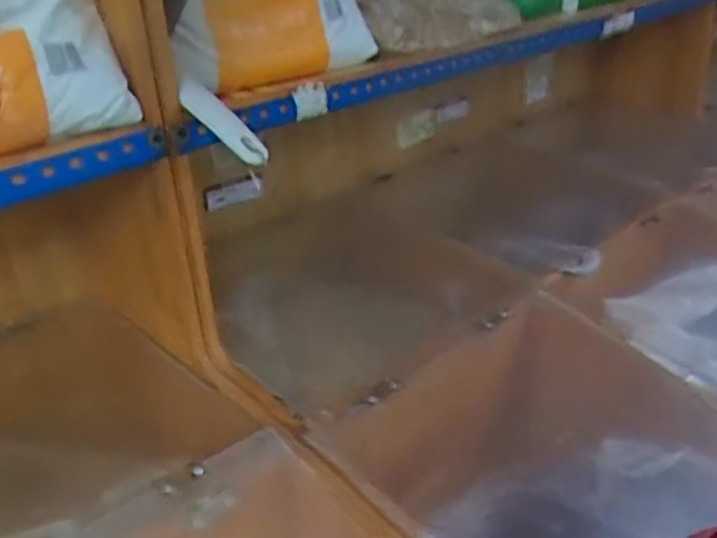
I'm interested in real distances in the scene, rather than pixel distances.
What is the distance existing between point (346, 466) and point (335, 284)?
0.468 m

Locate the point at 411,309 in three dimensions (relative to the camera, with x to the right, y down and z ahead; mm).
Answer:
(82, 62, 1128)

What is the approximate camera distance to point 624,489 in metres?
0.777

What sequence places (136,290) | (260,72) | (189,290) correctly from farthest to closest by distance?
(260,72) → (136,290) → (189,290)

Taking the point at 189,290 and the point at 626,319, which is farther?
the point at 626,319

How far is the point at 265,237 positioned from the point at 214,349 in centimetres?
40.6

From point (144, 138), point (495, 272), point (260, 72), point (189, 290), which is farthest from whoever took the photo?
point (495, 272)

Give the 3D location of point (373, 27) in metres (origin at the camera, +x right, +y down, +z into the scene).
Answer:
(0.020, -0.327, 1.000)

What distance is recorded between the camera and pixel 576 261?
1.019m

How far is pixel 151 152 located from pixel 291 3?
0.286 meters

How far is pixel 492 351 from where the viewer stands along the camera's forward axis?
2.862ft

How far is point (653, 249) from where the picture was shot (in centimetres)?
113.5

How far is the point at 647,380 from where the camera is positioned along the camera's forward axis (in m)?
0.878

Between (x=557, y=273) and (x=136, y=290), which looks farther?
(x=557, y=273)

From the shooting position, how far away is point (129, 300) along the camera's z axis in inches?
34.18

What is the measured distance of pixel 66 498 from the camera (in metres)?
0.862

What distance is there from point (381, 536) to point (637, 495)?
1.012ft

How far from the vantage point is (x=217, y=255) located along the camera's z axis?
3.845ft

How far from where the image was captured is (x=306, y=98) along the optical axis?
0.792m

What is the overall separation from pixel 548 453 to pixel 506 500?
129 millimetres

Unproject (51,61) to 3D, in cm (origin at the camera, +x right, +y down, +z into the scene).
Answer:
(-25.1, -17.0, 60.6)

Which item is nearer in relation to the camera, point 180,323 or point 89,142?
point 89,142

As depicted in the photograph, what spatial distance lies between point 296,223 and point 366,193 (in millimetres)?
122
